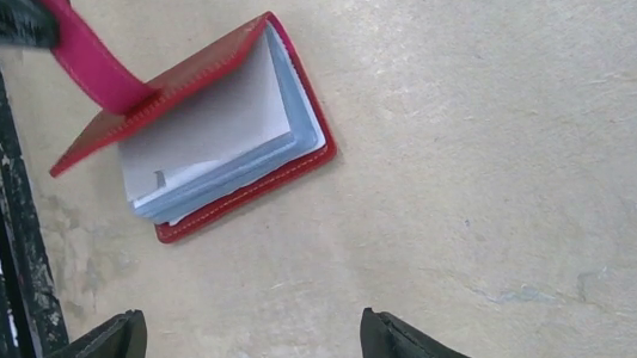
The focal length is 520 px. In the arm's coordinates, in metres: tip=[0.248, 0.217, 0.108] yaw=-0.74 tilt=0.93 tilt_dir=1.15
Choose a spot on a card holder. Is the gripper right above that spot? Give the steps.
Card holder: at (91, 50)
Where the gripper would land: (339, 277)
Gap right in the image ≈ -0.073 m
Gap up in the image ≈ 0.087 m
Image right, in the arm's axes = (cos(yaw), sin(yaw)) = (cos(-0.74), sin(-0.74)) = (0.738, -0.674)
Image up, in the arm's axes = (-sin(yaw), cos(yaw)) = (0.674, 0.738)
Move = gap right × image right + gap up × image up = -0.073 × (0.738, -0.674) + 0.087 × (0.674, 0.738) = (0.005, 0.113) m
New position = tip + move = (0.248, 0.217) + (0.005, 0.113) = (0.253, 0.330) m
Length of the move = √(0.005² + 0.113²) = 0.113 m
Lined up (within 0.02 m)? 0.113 ≥ 0.02, so no
